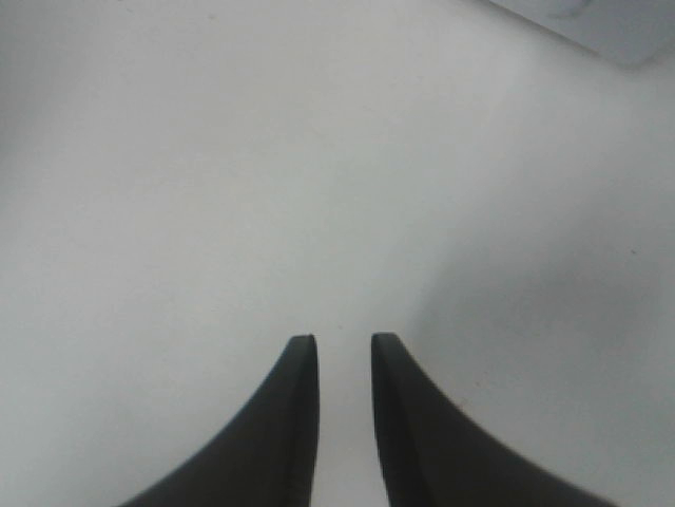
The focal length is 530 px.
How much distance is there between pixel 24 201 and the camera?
0.797 ft

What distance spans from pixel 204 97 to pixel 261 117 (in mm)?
27

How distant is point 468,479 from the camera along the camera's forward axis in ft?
0.214

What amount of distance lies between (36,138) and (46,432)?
0.133m

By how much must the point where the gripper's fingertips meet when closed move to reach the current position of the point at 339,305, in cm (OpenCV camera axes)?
(0.0, 0.0, 10.9)

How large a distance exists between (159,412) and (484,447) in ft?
0.643

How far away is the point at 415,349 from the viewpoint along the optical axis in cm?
22.6

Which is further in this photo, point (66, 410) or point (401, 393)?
point (66, 410)

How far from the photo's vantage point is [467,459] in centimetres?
7.0

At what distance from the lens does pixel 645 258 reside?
0.220 meters

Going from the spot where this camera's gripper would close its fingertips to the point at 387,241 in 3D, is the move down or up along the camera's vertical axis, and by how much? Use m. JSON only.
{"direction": "up", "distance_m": 0.028}

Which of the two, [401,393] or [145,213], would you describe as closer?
[401,393]

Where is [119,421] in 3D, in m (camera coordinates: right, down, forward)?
(-0.097, 0.083, 0.237)

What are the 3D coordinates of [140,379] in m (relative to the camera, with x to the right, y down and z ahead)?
(-0.088, 0.064, 0.237)

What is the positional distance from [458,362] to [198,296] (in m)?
0.117

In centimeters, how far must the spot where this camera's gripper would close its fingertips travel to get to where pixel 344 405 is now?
11.5

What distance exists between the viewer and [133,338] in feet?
0.778

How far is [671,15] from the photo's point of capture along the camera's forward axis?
0.546 ft

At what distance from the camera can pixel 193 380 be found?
234 millimetres

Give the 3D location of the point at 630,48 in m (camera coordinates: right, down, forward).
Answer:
(0.107, -0.068, 0.194)

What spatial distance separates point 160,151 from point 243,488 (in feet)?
0.653

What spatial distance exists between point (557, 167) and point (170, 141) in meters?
0.169

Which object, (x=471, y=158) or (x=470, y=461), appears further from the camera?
(x=471, y=158)

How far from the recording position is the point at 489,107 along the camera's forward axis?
0.227 meters

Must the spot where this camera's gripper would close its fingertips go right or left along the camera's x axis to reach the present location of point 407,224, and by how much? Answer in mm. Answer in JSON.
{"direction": "right", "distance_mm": 30}
